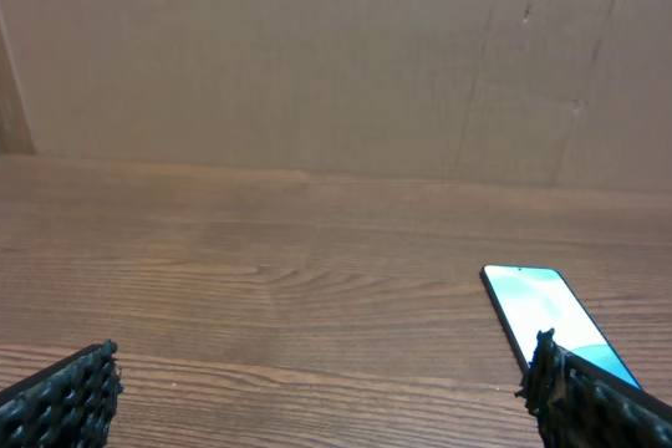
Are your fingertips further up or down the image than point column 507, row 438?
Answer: up
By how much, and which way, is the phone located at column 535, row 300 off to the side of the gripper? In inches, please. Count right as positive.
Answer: +8.0
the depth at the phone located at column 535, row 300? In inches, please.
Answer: 14.3
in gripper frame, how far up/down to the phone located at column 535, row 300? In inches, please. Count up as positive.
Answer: -5.9
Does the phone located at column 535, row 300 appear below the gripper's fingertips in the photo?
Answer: no
